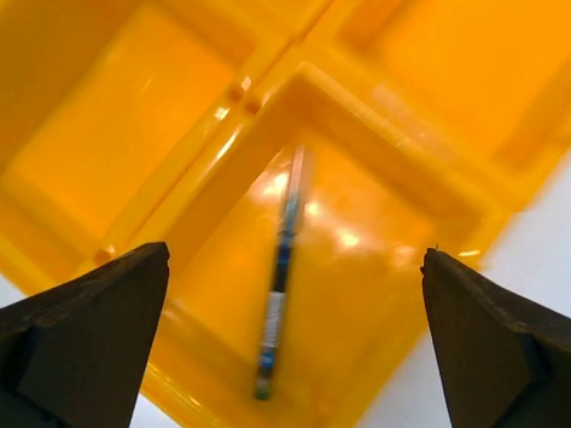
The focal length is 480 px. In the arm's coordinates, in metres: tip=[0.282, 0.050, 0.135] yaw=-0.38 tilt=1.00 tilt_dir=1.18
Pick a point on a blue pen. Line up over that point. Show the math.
Blue pen: pixel (291, 212)
Spot straight below the gripper: (296, 259)
Error right in the picture: about -0.004 m
Error up in the picture: about 0.028 m
Picture right, in the arm's axes = (cos(yaw), sin(yaw)) = (cos(-0.38), sin(-0.38)) = (0.929, -0.371)
Picture up, in the arm's axes = (-sin(yaw), cos(yaw)) = (0.371, 0.929)
Move = error right * picture right + error up * picture up = -0.004 * (0.929, -0.371) + 0.028 * (0.371, 0.929) = (0.007, 0.027) m
New position = tip + move = (0.282, 0.050) + (0.007, 0.027) = (0.289, 0.077) m
Distance to move = sqrt(0.007^2 + 0.027^2) = 0.028 m
Already lined up (within 0.02 m)? 0.028 >= 0.02, so no
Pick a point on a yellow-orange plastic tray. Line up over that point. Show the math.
Yellow-orange plastic tray: pixel (124, 97)
Spot straight below the gripper: (296, 259)
Error right in the picture: about -0.108 m
Error up in the picture: about 0.097 m
Picture right, in the arm's axes = (cos(yaw), sin(yaw)) = (cos(-0.38), sin(-0.38)) = (0.929, -0.371)
Picture up, in the arm's axes = (-sin(yaw), cos(yaw)) = (0.371, 0.929)
Move = error right * picture right + error up * picture up = -0.108 * (0.929, -0.371) + 0.097 * (0.371, 0.929) = (-0.064, 0.130) m
New position = tip + move = (0.282, 0.050) + (-0.064, 0.130) = (0.218, 0.180) m
Distance to move = sqrt((-0.064)^2 + 0.130^2) = 0.145 m
Already lined up (within 0.02 m)? 0.145 >= 0.02, so no
